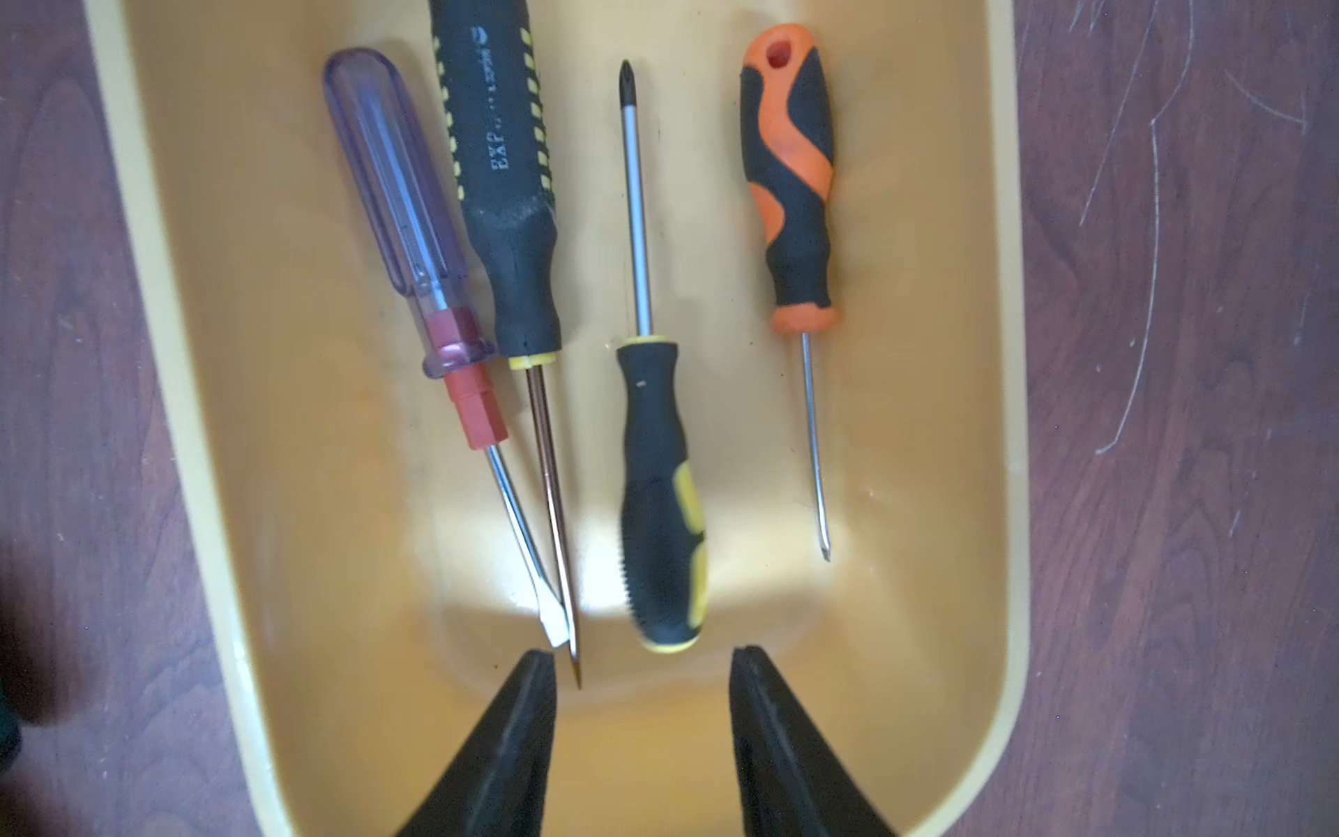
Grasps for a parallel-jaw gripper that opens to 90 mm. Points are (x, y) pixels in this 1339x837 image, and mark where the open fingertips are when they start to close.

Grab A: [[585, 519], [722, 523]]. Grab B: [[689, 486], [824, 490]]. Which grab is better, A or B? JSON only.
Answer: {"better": "A", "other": "finger_hits_object"}

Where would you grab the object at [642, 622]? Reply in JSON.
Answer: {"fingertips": [[580, 485], [720, 478]]}

